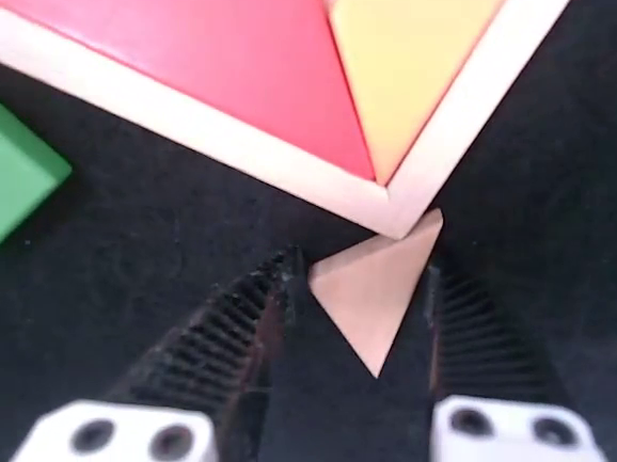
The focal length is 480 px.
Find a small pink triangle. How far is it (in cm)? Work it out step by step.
Position in the image: (374, 297)
Edges: (328, 258), (412, 294)
Size in the image = sqrt((412 - 328)^2 + (294 - 258)^2) = 91 px
Actual size: about 2.2 cm
Distance = focal length * actual size / size in the image = 480 * 2.2 / 91 = 11.6 cm
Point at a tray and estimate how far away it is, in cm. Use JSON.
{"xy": [212, 130], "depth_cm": 9.6}
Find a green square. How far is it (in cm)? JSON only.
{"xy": [21, 180], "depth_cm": 10.2}
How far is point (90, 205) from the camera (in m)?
0.113
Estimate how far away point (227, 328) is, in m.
0.098
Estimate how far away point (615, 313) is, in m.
0.118
